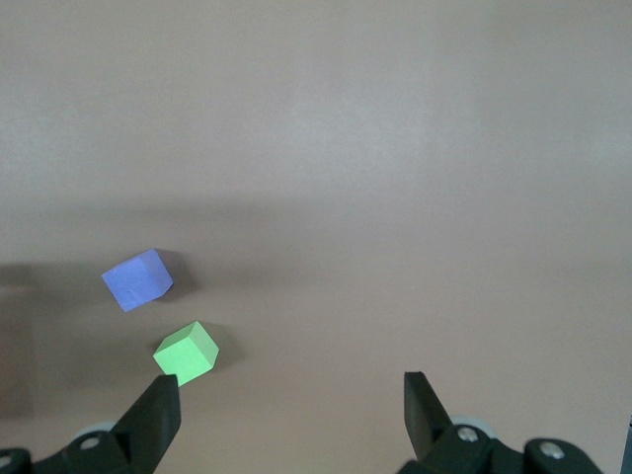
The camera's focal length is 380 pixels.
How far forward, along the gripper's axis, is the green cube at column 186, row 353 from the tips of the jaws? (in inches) ~14.0 in
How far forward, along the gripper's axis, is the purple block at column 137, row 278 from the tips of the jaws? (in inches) ~13.6 in
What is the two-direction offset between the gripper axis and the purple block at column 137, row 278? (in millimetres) 228 mm left; 34 mm down
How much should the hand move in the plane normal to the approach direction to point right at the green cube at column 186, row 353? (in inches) 6.7 in left; 5.6 in down
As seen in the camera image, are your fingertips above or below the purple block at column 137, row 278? below
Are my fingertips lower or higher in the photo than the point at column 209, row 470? higher
